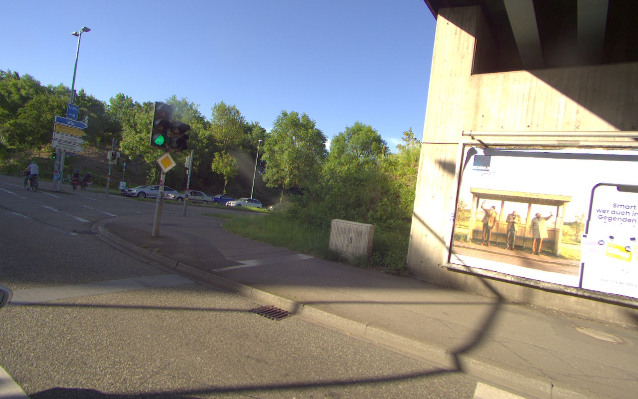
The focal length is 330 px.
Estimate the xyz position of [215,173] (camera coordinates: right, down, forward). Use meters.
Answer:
(-17.71, -5.77, 55.34)

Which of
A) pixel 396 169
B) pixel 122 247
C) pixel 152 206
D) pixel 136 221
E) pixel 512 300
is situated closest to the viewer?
pixel 512 300

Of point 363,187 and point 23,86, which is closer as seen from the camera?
point 363,187

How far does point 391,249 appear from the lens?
28.7ft

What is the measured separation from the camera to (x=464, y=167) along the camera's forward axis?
7085mm

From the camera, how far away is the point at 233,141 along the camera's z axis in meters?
63.4

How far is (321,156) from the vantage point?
82.1ft

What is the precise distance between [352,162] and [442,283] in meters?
24.5

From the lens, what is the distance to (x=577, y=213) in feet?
20.1

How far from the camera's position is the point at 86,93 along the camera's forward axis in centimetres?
5851

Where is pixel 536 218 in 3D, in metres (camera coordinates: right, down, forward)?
(4.24, 0.19, 6.42)

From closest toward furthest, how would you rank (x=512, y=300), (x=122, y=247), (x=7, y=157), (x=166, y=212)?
(x=512, y=300), (x=122, y=247), (x=166, y=212), (x=7, y=157)

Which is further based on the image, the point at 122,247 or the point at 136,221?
the point at 136,221

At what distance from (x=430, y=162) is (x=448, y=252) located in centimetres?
202

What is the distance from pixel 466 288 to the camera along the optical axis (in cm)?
706

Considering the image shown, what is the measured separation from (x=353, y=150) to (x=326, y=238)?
919 inches

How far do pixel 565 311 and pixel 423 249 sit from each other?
2784 mm

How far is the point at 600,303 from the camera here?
5.94 meters

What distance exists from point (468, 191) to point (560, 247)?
1938mm

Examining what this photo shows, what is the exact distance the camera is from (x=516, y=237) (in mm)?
6564

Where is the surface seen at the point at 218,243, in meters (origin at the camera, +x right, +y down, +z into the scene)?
(-2.83, 0.93, 9.06)

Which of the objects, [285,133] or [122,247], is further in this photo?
[285,133]

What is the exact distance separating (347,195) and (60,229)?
9102mm
